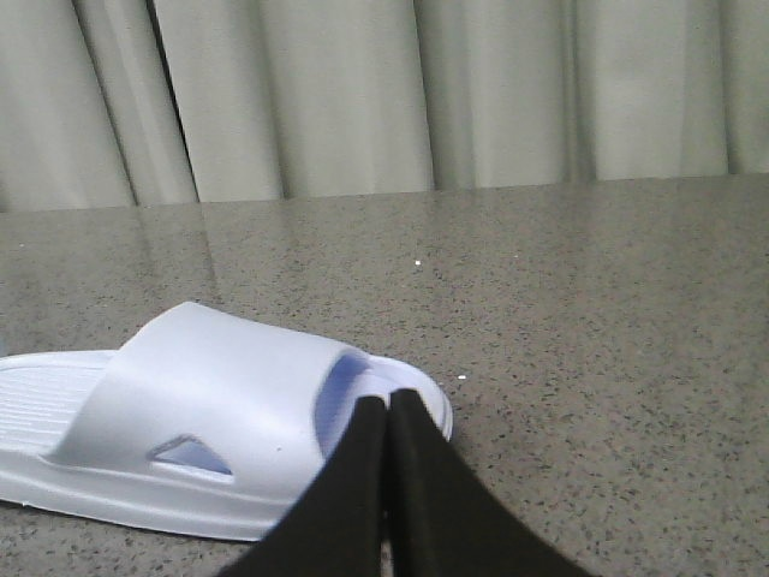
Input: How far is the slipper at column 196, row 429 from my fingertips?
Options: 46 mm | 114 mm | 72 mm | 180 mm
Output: 114 mm
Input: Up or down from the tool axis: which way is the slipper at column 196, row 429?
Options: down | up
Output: down
